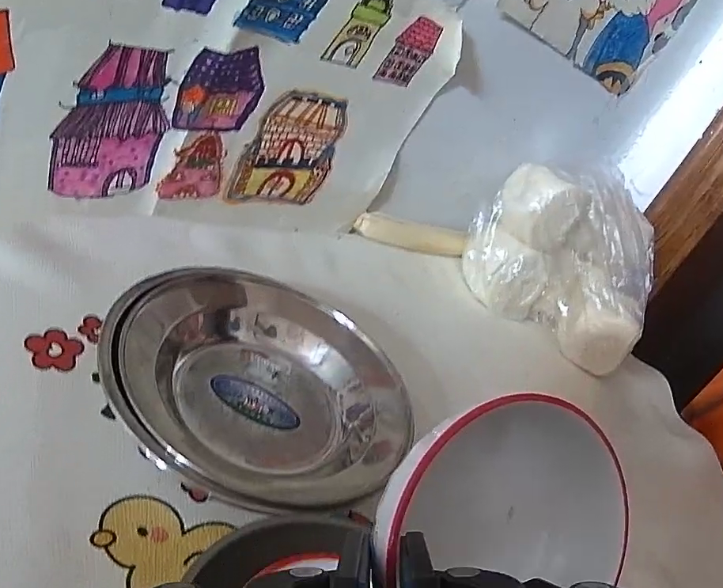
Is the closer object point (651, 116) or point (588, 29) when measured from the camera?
point (588, 29)

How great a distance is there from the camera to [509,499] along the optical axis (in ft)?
0.568

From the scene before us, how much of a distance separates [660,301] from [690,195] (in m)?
0.147

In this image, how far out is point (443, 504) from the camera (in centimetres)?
16.6

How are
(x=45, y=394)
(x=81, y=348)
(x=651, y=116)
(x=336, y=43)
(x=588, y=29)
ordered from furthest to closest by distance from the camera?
(x=651, y=116), (x=588, y=29), (x=336, y=43), (x=81, y=348), (x=45, y=394)

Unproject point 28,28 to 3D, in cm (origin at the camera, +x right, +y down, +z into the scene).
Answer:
(-19.2, -16.4, 28.2)

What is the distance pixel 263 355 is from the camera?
0.339m

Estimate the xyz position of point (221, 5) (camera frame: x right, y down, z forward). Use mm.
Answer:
(-88, -187, 340)

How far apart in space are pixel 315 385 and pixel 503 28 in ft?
1.127

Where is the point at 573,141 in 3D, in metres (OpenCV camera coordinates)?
(0.233, -0.179, 0.625)

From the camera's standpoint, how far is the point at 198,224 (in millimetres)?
430

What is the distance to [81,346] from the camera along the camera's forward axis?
291 mm

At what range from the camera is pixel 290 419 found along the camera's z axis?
310 mm

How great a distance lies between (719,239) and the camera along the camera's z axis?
0.679 m

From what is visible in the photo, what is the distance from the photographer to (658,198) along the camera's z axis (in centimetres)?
66.2

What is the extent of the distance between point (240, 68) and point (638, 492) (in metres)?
0.448

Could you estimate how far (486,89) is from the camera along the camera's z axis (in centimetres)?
50.8

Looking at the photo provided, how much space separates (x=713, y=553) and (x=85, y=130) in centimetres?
59.7

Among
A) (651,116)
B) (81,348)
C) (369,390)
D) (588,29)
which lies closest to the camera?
(81,348)

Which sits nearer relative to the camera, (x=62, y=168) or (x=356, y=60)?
(x=62, y=168)

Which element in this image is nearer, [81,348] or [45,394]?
[45,394]

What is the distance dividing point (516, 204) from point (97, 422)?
15.51 inches

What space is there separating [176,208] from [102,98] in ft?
0.362
